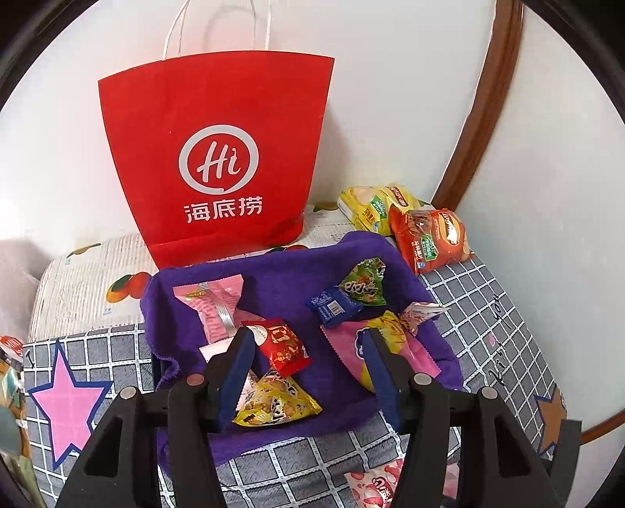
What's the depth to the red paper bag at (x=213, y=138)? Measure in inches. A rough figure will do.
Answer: 8 inches
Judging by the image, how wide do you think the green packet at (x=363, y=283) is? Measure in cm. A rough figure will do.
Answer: 5 centimeters
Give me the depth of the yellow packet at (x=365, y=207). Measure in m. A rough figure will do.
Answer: 0.39 meters
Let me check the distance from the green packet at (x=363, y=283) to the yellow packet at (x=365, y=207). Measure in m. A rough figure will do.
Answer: 0.16 meters
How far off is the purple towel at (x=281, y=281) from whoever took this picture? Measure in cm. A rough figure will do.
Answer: 31 centimeters
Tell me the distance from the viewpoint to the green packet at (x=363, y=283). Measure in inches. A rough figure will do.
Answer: 12 inches
